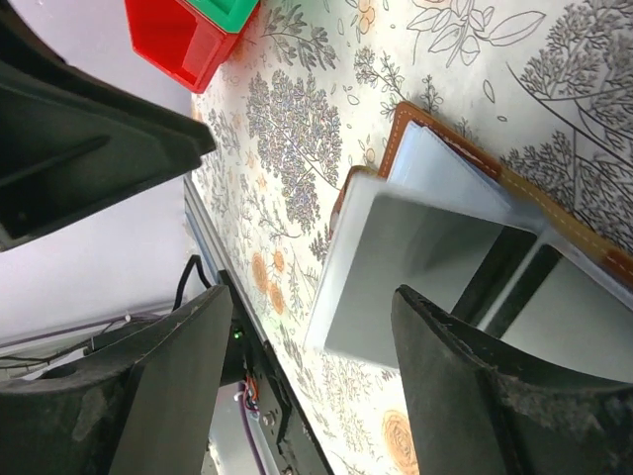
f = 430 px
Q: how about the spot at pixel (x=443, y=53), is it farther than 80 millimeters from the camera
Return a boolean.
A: True
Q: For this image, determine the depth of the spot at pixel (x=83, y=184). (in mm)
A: Approx. 169 millimeters
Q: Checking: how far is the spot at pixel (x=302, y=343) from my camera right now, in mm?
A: Approx. 342 millimeters
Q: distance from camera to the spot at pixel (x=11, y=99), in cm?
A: Approx. 15.6 centimeters
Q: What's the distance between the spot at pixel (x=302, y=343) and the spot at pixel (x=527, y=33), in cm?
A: Approx. 26.7 centimeters
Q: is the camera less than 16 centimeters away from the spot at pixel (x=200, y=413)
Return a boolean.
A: True
